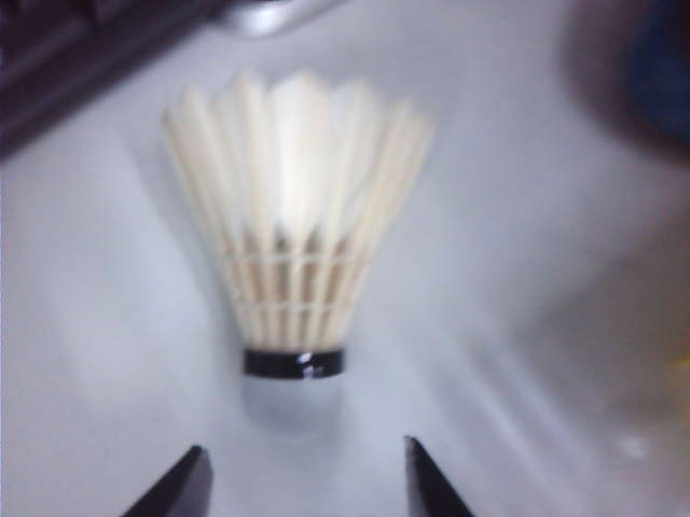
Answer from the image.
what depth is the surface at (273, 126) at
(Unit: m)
Around 0.105 meters
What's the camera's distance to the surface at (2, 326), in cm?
Around 15.5 centimeters
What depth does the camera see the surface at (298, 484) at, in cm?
Around 13.3 centimeters
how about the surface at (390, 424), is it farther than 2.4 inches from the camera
Yes
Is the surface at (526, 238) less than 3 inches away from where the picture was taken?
No
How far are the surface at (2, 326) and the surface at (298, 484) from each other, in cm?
Around 10.6 centimeters
